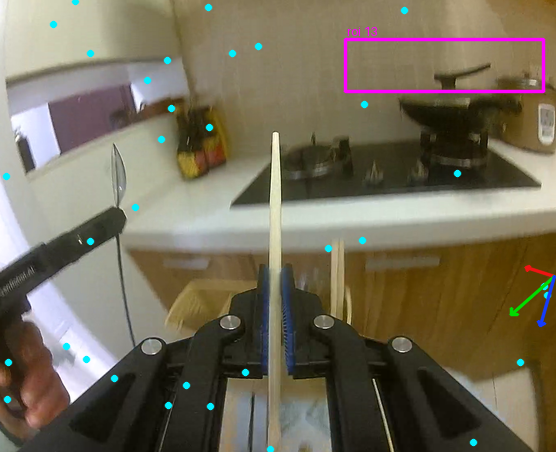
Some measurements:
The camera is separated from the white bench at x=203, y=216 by 554 mm.
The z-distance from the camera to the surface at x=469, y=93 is 398 mm.
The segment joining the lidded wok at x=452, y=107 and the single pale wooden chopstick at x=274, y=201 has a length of 525 mm.
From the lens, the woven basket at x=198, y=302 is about 289 mm away.
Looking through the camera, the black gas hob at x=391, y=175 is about 510 mm away.
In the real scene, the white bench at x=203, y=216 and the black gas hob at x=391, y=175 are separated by 432 mm, point to point.
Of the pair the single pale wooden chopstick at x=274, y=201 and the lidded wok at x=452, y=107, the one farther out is the lidded wok.
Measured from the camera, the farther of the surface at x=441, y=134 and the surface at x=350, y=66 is the surface at x=350, y=66.
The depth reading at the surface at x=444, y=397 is 46 mm.
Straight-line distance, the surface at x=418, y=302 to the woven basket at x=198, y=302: 440 mm.
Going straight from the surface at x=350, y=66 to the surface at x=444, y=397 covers 942 mm.
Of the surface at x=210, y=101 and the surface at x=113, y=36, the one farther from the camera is the surface at x=210, y=101.
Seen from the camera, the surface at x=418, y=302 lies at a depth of 465 mm.
